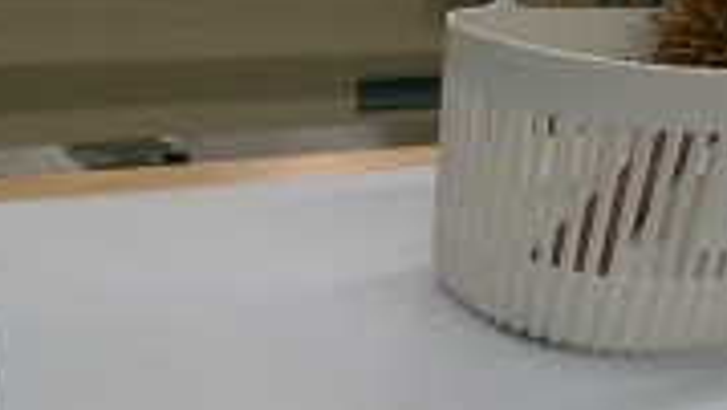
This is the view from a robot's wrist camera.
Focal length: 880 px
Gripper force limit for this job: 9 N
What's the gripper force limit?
The gripper force limit is 9 N.

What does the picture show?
A white slatted basket holding something brown and bristly sits on a white surface with a light wooden edge.

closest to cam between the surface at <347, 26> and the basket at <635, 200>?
The basket at <635, 200>

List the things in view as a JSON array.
["white slatted basket", "brown bristly item in the basket", "white tabletop", "light wooden table edge"]

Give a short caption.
Slatted basket on a white tabletop

